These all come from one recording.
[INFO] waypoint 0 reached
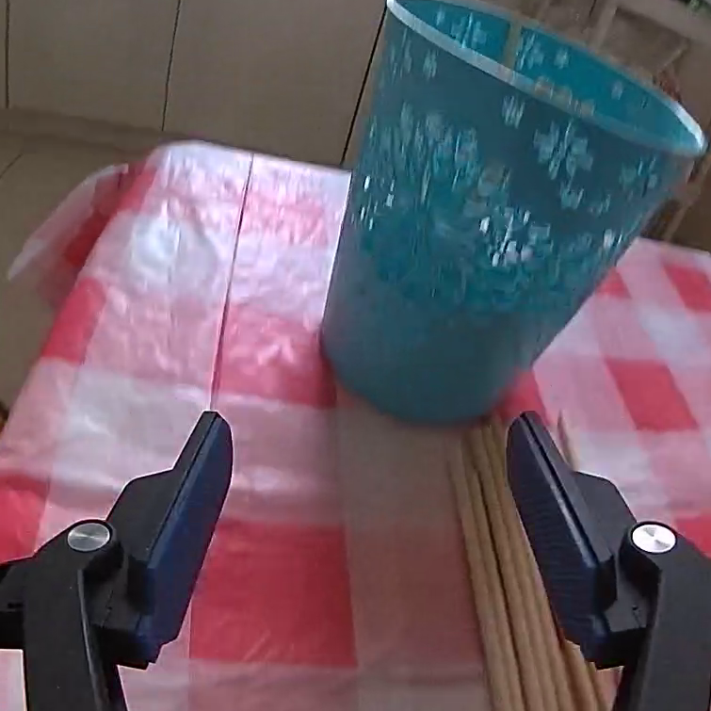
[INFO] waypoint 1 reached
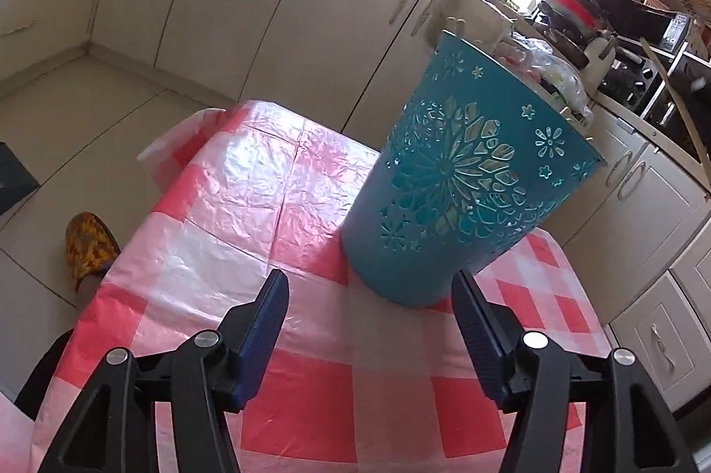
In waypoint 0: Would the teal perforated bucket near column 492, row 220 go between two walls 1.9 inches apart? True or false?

false

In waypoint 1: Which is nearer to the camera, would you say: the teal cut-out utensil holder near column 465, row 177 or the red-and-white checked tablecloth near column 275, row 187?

the teal cut-out utensil holder

